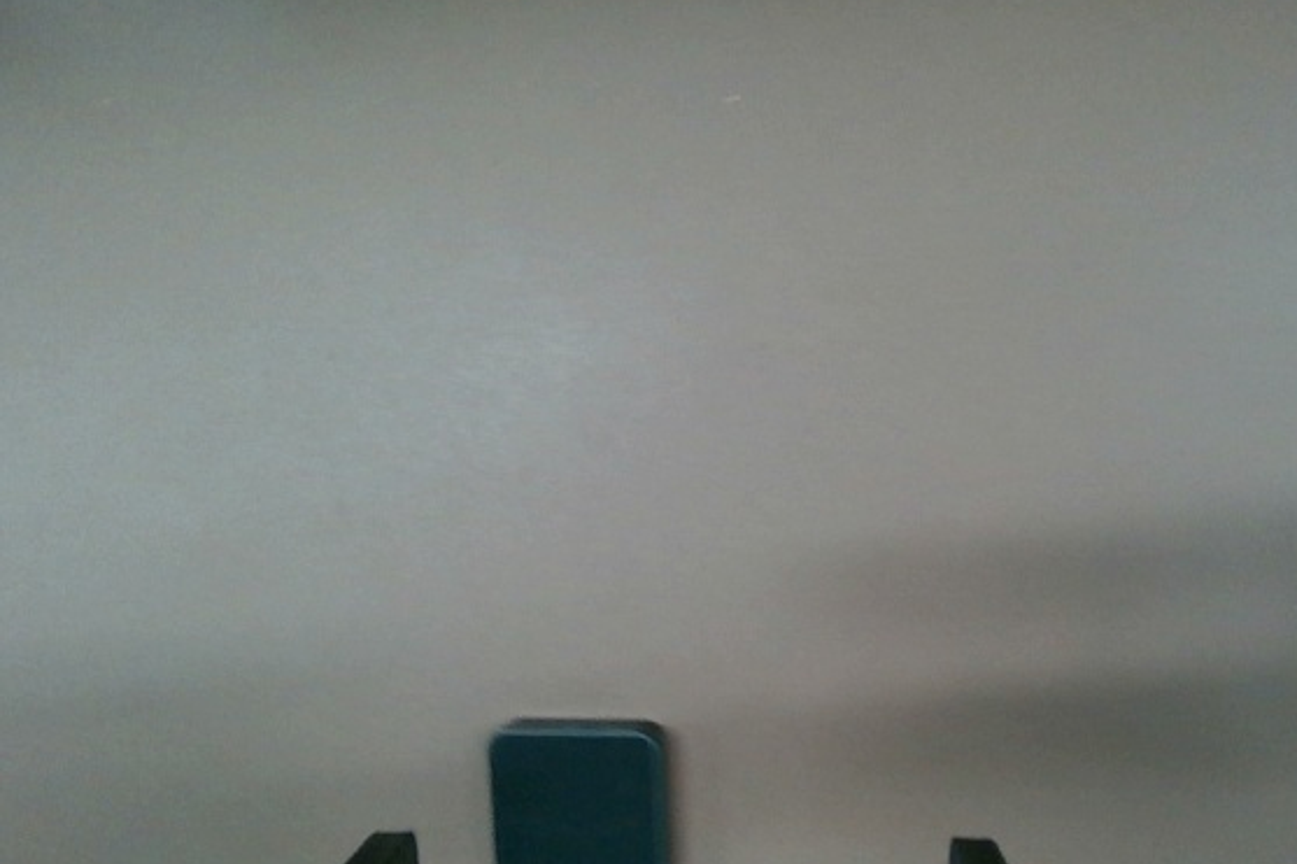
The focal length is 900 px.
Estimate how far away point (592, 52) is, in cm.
35.1
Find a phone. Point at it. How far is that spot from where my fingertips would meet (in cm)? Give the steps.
Where the fingertips would meet: at (691, 860), depth: about 16.4 cm
Phone: at (580, 820), depth: about 36.9 cm
Forward = object depth - fingertip depth = 36.9 - 16.4 = 20.5 cm
Right of the fingertips: about -5.9 cm
Down from the fingertips: about 5.9 cm
Distance = sqrt(forward^2 + right^2 + down^2) = sqrt(20.5^2 + (-5.9)^2 + 5.9^2) = 22.1 cm
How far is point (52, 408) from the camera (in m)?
0.387
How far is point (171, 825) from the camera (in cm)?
40.1
